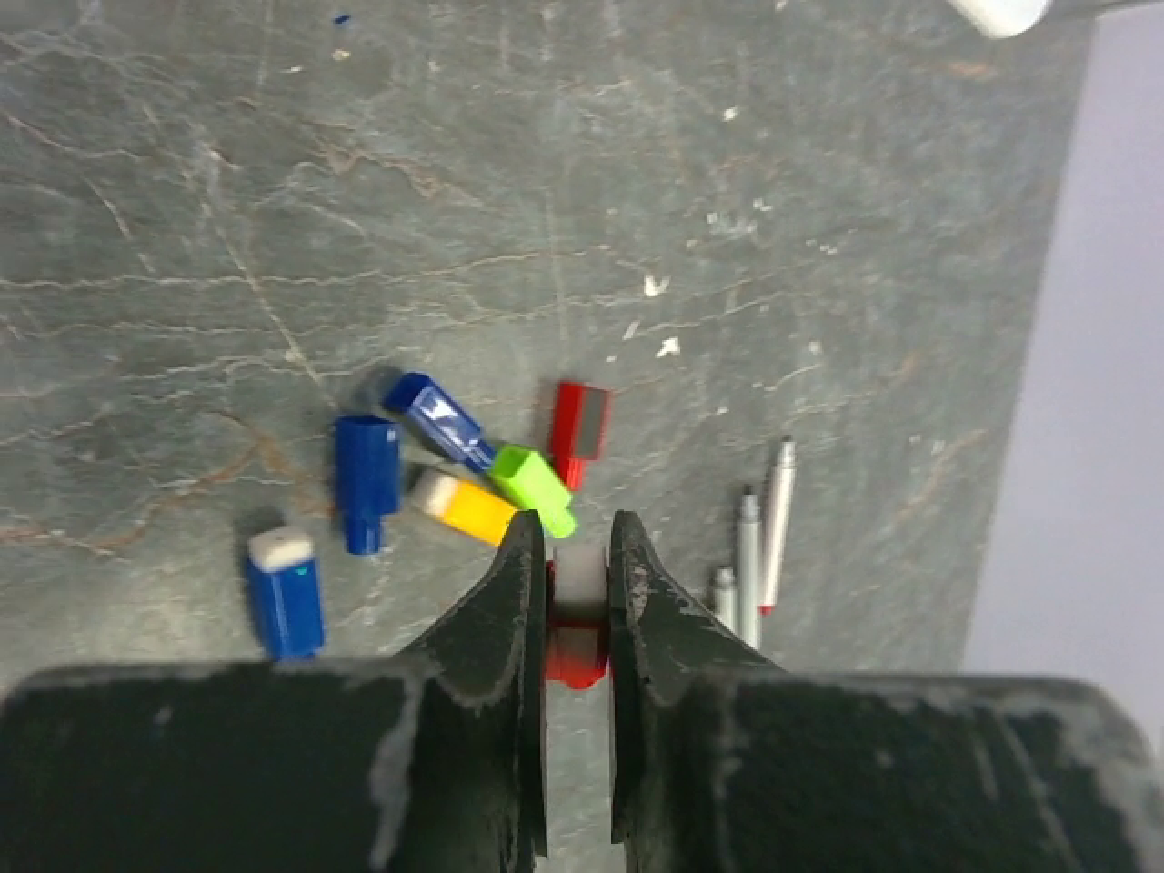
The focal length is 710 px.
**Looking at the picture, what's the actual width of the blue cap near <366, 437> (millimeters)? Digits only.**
15

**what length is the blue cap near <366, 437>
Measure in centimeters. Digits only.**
3.5

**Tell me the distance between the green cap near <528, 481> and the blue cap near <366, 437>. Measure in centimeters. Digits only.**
5.3

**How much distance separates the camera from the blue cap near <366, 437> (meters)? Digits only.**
0.168

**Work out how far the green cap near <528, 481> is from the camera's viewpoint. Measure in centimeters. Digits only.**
20.6

